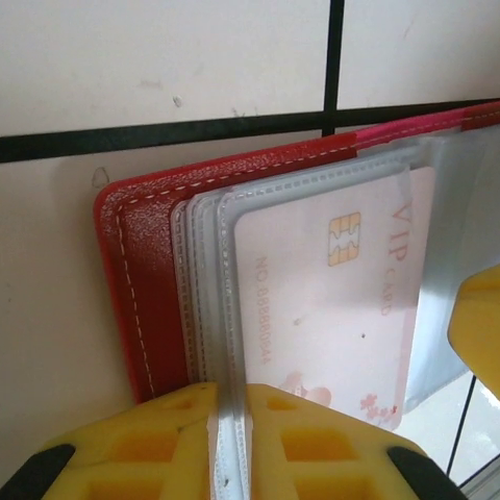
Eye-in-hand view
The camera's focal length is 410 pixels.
Relative to where the gripper currently aims, the pale VIP card lies 1 in to the right and 1 in up.
Relative to my fingers, the red card holder at x=133, y=207 is on my left.
The up/down move of the end effector in its own frame that lines it up with the red card holder at x=133, y=207 is 2 in up.
The pale VIP card is at a depth of 4 in.
